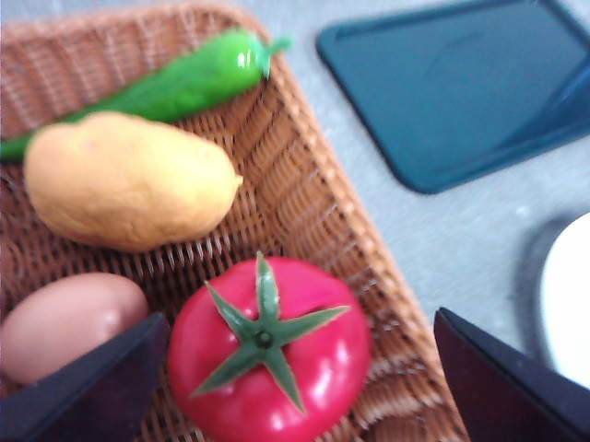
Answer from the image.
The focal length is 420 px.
Q1. If objects were handed over in order from the top of the image to the bottom, which of the pale egg @ 69,320 or the yellow lemon-like fruit @ 130,180 would be handed over first?
A1. the yellow lemon-like fruit

Q2. In the camera's view, which way would the yellow lemon-like fruit @ 130,180 need to slide to line up with the tomato @ 269,350: right or left?
A2. right

Q3. After a quarter turn counterclockwise, is the yellow lemon-like fruit @ 130,180 below or above the tomato @ 269,350?
A3. below

Q4. If the green pepper @ 180,85 were slid right in the camera's view with the gripper held still, would the two get closer?
A4. yes

Q5. Sweeping upward from the bottom border of the picture, would the tomato @ 269,350 be reached before the green pepper @ 180,85?
A5. yes

